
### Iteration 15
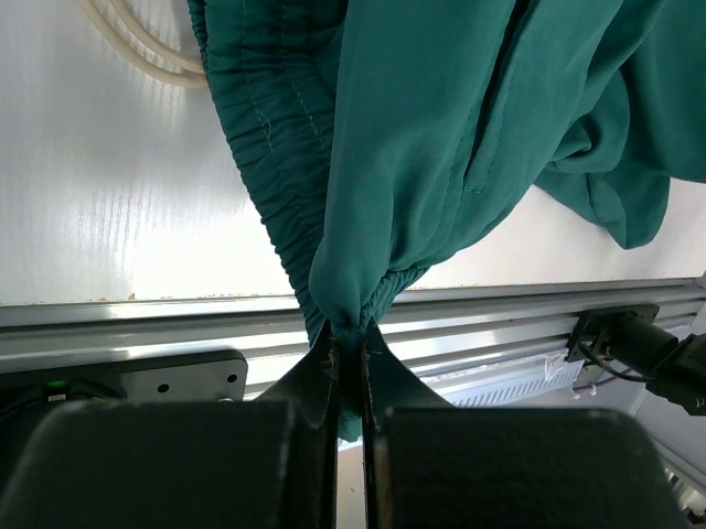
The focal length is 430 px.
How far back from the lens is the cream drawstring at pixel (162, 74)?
I'd estimate 18.3 cm.

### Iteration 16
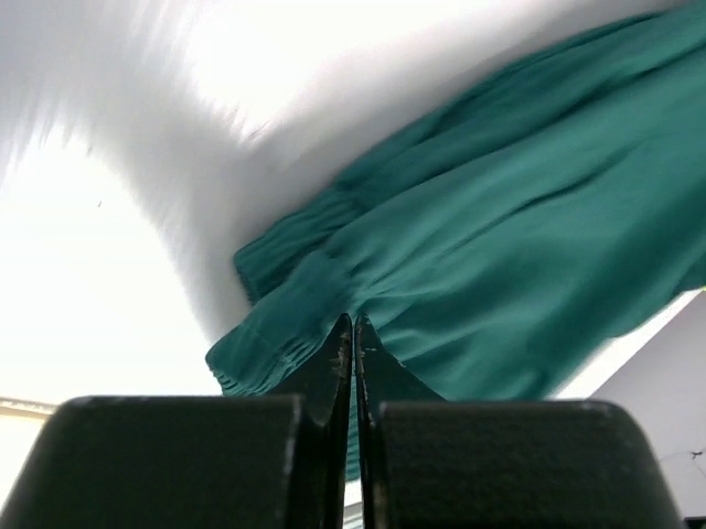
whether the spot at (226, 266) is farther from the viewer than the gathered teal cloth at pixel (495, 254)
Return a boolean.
False

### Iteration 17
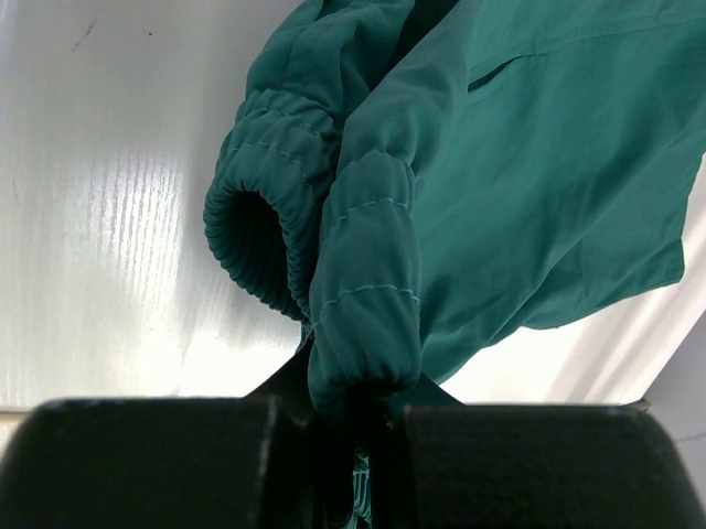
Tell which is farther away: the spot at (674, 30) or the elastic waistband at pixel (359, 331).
Looks like the spot at (674, 30).
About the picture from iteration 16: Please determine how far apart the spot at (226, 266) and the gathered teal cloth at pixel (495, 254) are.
roughly 13.9 cm

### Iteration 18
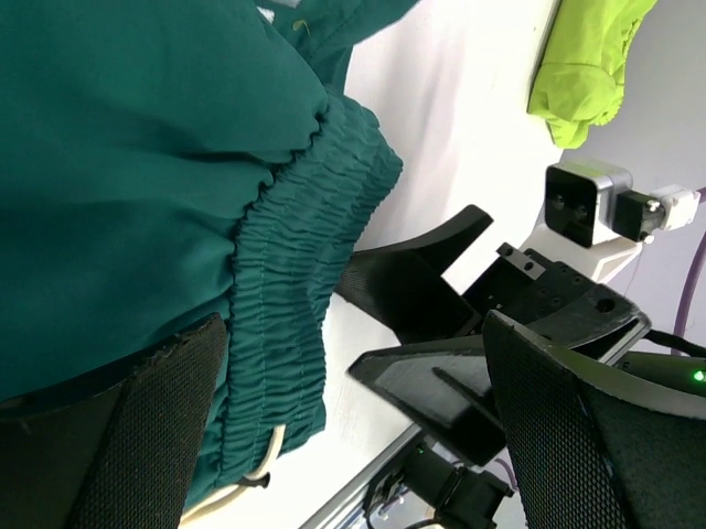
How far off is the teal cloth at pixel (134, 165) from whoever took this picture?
The camera is 11.0 cm from the teal cloth at pixel (134, 165).
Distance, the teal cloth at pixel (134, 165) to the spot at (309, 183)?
Approximately 6.3 cm.
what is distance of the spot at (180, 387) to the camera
11.3 cm.
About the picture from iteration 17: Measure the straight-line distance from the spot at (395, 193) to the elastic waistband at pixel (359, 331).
It comes to 3.8 cm.
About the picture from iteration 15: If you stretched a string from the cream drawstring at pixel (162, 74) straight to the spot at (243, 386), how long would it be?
Close to 18.8 cm.
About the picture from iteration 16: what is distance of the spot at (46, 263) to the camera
It's about 13.6 cm away.
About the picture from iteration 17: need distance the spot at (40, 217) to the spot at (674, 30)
Around 38.3 cm.
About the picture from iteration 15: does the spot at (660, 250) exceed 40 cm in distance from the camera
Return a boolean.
True
